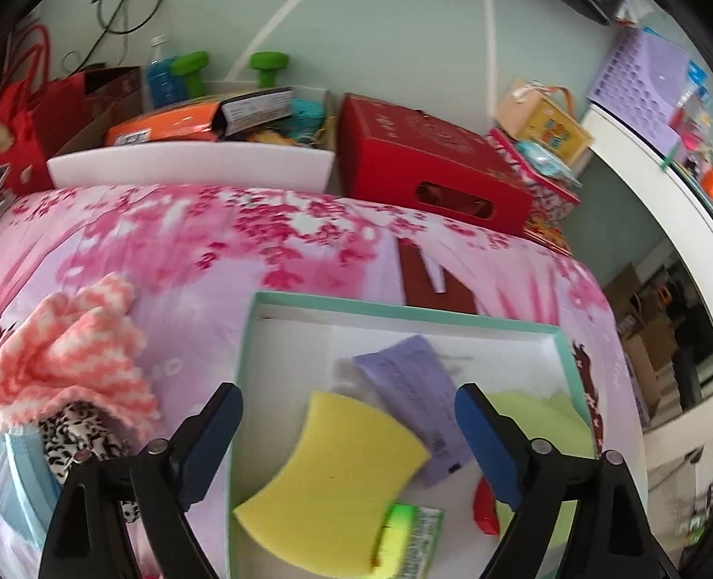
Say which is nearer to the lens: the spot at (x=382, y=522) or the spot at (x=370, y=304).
spot at (x=382, y=522)
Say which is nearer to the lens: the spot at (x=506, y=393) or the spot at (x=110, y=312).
spot at (x=110, y=312)
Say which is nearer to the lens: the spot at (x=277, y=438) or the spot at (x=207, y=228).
spot at (x=277, y=438)
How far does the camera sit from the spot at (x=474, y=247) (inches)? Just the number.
13
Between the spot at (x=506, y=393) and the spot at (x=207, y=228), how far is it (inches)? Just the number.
12
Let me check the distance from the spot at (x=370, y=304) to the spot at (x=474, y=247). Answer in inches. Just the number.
7
